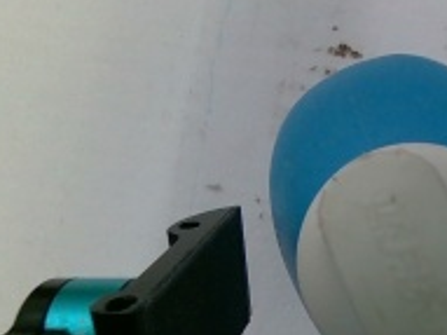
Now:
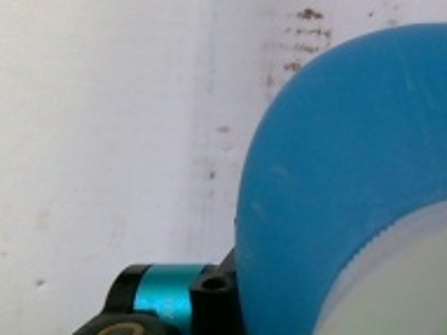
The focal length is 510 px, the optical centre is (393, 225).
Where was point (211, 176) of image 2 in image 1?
hidden
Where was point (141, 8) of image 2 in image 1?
[126, 18]
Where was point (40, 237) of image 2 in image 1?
out of view
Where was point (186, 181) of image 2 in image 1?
[158, 248]
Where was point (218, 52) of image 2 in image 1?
[219, 87]
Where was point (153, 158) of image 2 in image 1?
[119, 213]
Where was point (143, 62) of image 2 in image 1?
[121, 88]
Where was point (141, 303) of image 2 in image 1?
on the gripper
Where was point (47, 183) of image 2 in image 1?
out of view
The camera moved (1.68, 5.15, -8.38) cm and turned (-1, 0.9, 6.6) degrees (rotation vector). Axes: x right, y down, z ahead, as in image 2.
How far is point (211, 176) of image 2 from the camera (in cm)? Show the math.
Match in image 1: hidden, so can't triangulate
Depth by eye ≈ 34.6 cm
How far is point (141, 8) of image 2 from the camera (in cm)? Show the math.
Match in image 1: (126, 18)
Lens distortion: small
Without the rotation = (126, 18) rotated by (1, -0.9, -6.6) degrees = (91, 39)
Shift in x = 91 − 141 = -50 px
Pixels from centre = 91 − 393 = -302 px
Depth = (focal length × move right − pixels from centre × move ahead) ÷ shift = (510 × 1.68 − (-302) × (-8.38)) ÷ (-50) = (856.8 − 2530.76) ÷ (-50) = -1673.96 ÷ (-50) = 33.5 cm
